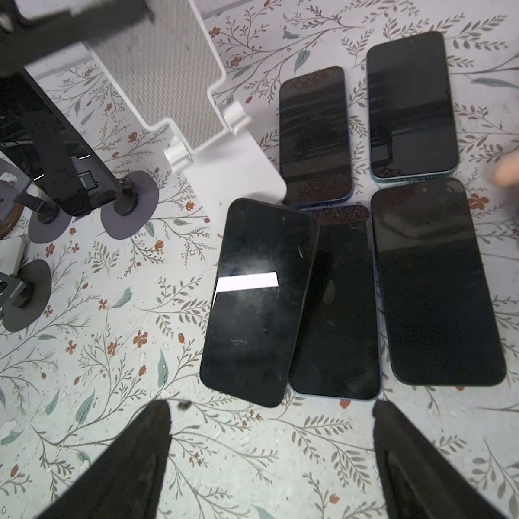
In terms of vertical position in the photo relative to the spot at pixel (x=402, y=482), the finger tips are further up.
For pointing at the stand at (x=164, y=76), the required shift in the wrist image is up.
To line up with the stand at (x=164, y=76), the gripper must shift left.
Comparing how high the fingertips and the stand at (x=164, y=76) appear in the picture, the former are lower.
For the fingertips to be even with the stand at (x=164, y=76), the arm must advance 0.145 m.
